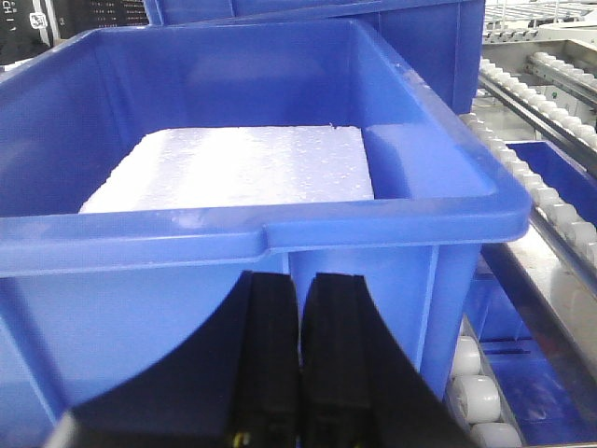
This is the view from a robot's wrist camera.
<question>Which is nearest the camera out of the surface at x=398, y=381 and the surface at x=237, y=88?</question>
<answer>The surface at x=398, y=381</answer>
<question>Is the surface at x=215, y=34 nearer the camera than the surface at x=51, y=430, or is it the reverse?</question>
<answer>The surface at x=51, y=430</answer>
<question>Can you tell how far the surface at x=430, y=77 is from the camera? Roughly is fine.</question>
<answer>About 0.63 metres</answer>
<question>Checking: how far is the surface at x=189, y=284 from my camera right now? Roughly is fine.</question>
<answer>About 0.22 metres</answer>
